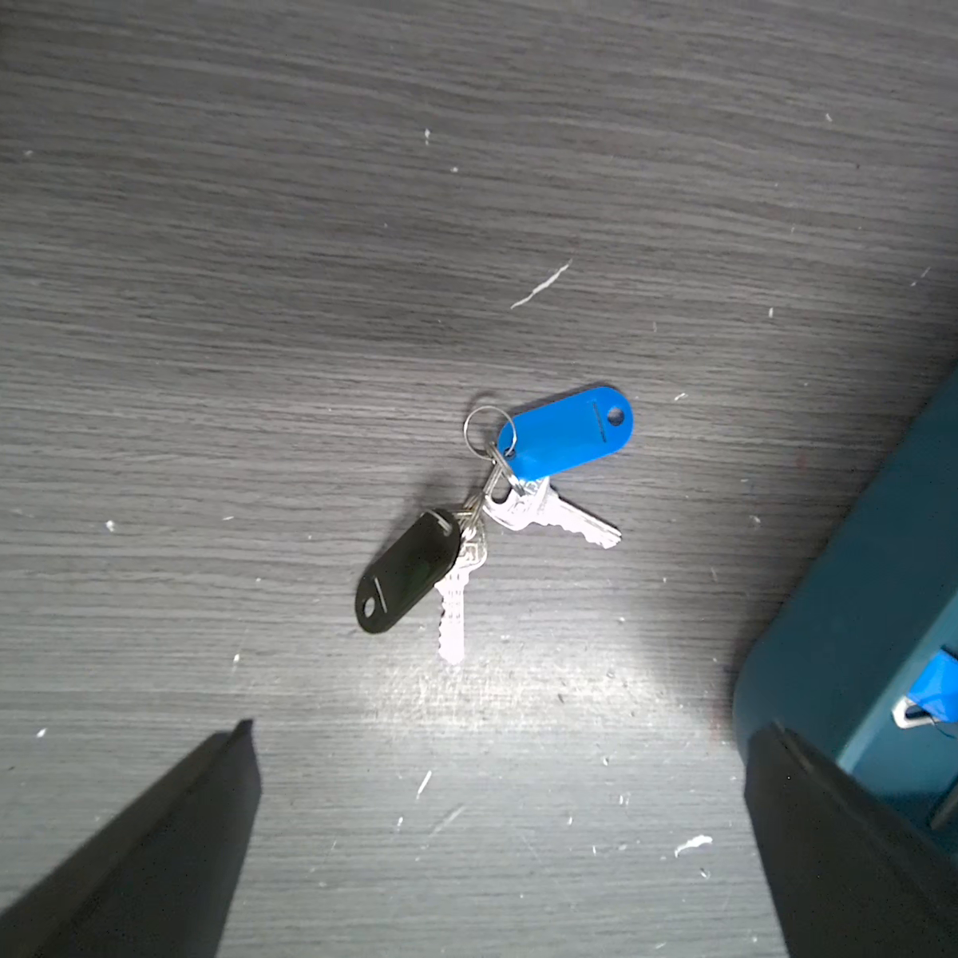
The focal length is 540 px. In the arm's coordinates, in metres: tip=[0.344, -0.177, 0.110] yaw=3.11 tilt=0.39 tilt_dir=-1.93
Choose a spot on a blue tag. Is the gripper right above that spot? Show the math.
Blue tag: at (571, 430)
Going straight down, the gripper lands at: (454, 584)
Gap right in the image ≈ 0.040 m
Gap up in the image ≈ 0.051 m
Image right, in the arm's axes = (cos(yaw), sin(yaw)) = (cos(3.11), sin(3.11)) = (-1.000, 0.032)
Image up, in the arm's axes = (-sin(yaw), cos(yaw)) = (-0.032, -1.000)
Move = gap right * image right + gap up * image up = 0.040 * (-1.000, 0.032) + 0.051 * (-0.032, -1.000) = (-0.042, -0.050) m
Goal = tip + move = (0.344, -0.177) + (-0.042, -0.050) = (0.302, -0.227) m
Distance to move = sqrt((-0.042)^2 + (-0.050)^2) = 0.065 m
Lined up (within 0.02 m)? 0.065 >= 0.02, so no
